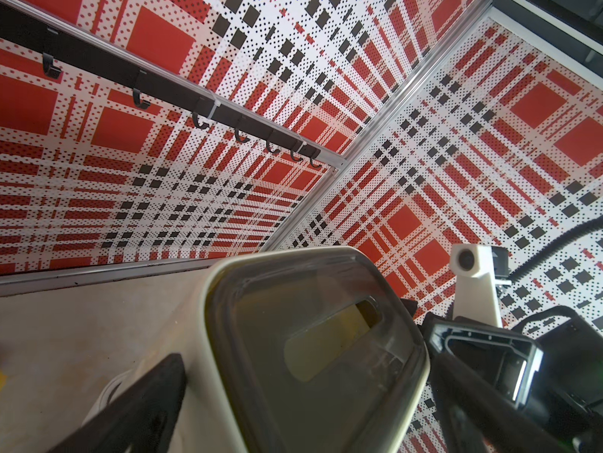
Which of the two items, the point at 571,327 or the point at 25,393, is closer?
the point at 571,327

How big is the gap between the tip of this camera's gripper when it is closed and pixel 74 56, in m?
0.371

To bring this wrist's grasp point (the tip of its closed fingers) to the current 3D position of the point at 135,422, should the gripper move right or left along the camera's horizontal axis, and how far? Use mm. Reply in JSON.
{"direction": "left", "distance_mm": 49}

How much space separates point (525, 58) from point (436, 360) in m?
0.756

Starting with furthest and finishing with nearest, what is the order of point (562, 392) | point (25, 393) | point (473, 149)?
point (473, 149) > point (25, 393) > point (562, 392)

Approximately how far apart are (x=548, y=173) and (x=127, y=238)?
3.135ft

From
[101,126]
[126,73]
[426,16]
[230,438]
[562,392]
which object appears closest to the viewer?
[230,438]

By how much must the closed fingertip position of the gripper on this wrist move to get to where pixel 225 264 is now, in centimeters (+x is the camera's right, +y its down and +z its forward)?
(-3.8, -3.3, 2.5)

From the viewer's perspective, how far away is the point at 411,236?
69.6 cm

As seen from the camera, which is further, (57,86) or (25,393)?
(25,393)

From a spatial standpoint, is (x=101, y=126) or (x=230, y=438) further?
(x=101, y=126)

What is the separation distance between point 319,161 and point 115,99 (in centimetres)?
45.0

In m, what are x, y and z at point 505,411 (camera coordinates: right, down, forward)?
(0.053, 0.045, 0.065)

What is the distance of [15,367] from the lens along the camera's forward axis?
42.1 cm

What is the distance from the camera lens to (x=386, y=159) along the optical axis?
74.0 centimetres

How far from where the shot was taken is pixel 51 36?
253 millimetres

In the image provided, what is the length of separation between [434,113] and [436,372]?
726 millimetres

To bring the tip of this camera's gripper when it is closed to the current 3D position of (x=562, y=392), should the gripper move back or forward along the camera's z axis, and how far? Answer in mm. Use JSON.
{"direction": "forward", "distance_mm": 122}

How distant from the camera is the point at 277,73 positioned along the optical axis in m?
0.454

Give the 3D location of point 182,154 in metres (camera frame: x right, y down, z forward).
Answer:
(-0.231, -0.130, 0.501)

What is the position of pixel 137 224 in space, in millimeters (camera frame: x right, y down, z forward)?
(-377, -5, 596)

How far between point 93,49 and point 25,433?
50.8 cm

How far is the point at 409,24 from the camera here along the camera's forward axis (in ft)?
1.745

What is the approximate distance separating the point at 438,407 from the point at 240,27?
1.484ft

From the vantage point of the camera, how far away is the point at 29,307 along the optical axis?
18.71 inches

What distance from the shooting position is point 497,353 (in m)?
0.185

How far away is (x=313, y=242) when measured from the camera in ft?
2.920
